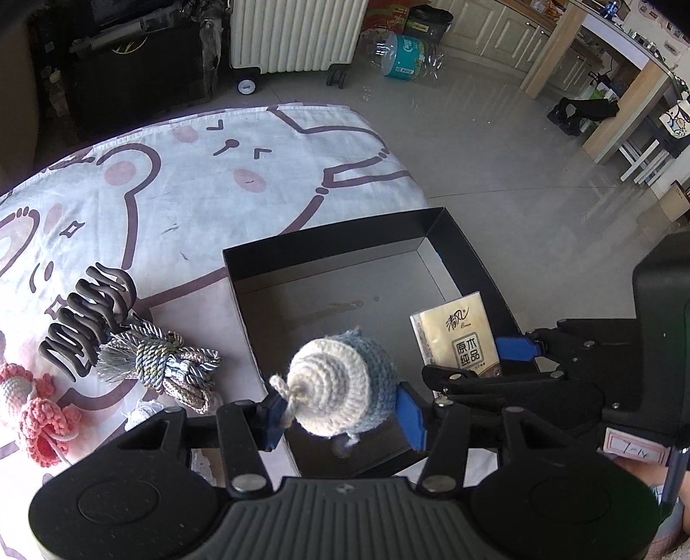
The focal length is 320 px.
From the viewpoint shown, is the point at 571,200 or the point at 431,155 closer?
the point at 431,155

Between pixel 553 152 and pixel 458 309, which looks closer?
pixel 458 309

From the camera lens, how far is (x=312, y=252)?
25.5cm

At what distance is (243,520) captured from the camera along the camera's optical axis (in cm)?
4.9

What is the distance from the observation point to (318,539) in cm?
4.5

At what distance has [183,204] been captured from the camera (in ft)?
0.98

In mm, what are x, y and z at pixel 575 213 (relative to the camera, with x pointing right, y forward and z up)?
(741, 798, 325)

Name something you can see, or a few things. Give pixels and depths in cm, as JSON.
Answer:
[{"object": "white cartoon-bear printed sheet", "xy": [194, 172], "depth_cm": 32.0}, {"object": "tissue pack", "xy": [456, 336], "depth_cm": 21.4}]

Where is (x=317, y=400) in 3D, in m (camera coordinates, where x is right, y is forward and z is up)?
(-0.011, 0.128, -0.035)

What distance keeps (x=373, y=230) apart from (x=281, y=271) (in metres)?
0.08

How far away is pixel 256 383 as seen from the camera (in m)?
0.24

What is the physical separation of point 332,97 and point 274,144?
54.5 centimetres

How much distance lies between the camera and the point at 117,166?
0.30 m

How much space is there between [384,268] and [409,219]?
57mm

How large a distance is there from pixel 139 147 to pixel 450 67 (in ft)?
4.65

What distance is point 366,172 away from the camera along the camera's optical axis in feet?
1.21

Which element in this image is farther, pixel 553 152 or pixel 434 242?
pixel 553 152

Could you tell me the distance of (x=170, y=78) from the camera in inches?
20.09
